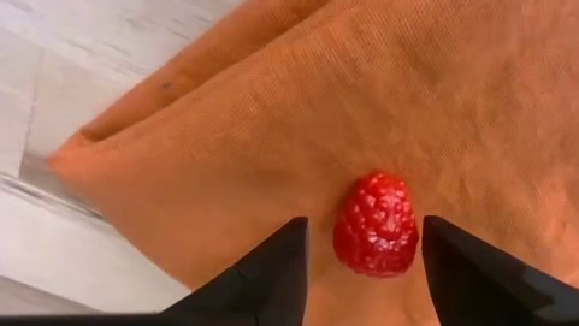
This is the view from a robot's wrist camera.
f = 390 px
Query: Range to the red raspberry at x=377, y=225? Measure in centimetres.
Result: 9.6
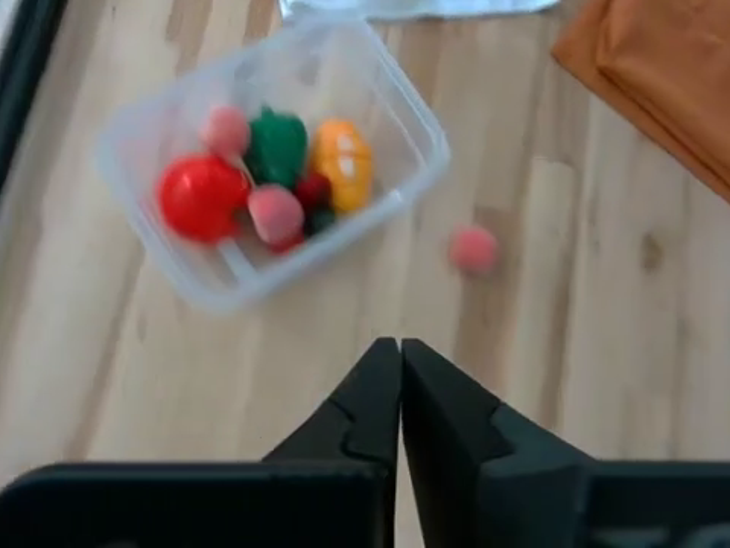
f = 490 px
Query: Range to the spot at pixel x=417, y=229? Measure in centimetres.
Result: 36.3
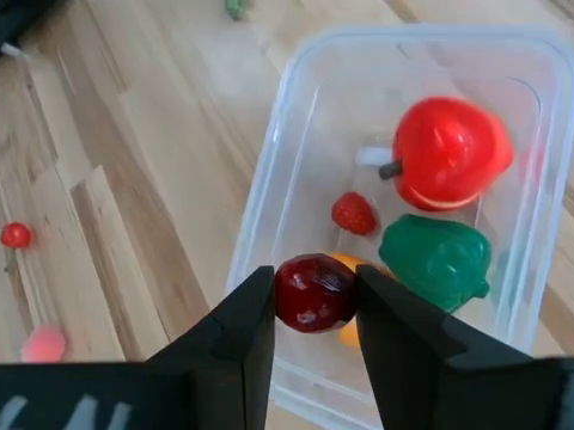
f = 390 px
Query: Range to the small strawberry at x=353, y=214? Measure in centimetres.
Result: 23.3
